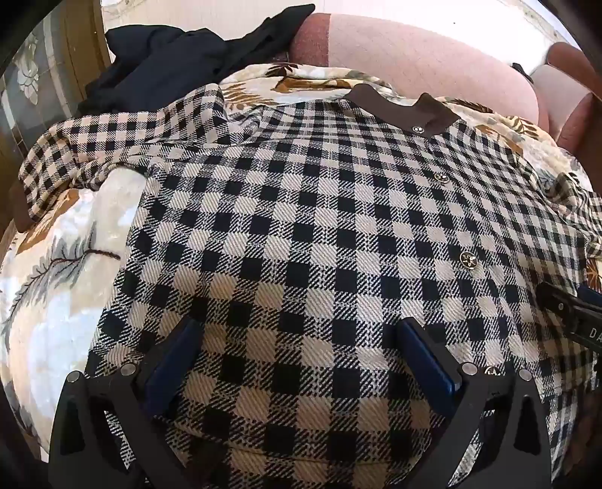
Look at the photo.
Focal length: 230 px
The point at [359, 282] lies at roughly 12.2 cm from the camera.
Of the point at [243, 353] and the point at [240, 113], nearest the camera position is the point at [243, 353].
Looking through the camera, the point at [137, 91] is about 24.8 cm away.
